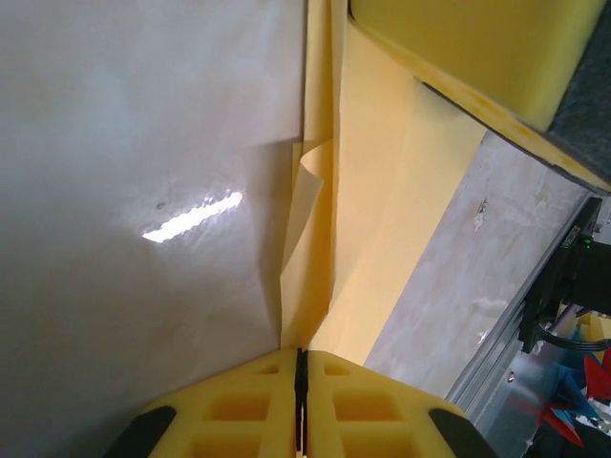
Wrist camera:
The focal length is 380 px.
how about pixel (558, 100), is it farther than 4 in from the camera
no
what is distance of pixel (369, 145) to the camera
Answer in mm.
Along the camera's viewing axis, pixel (369, 145) is 89 mm out.
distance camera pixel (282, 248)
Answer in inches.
The z-distance from the camera to pixel (282, 248) is 3.2 in.
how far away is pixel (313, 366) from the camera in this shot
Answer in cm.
Pixel (313, 366) has a depth from the camera of 8.1 cm.
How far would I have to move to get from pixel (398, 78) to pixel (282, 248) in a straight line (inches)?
Pixel (282, 248) lies at a distance from pixel (398, 78) of about 1.9 in.
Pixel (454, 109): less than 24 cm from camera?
yes
